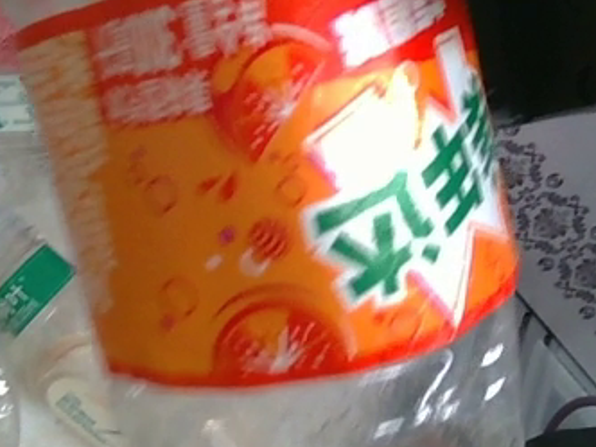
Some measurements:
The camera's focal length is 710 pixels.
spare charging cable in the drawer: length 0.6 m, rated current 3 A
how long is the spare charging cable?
The spare charging cable is 0.6 m long.
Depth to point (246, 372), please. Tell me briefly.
2.8 in from the camera.
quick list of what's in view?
orange-labelled bottle, other clear plastic bottles, white surface with dark floral pattern
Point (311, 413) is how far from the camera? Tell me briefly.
3.0 in or so.
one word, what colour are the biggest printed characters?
green
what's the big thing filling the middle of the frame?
plastic bottle with an orange label
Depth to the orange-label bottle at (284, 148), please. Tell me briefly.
Approximately 2.6 in.
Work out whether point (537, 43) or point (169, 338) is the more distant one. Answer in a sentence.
I'd go with point (537, 43).
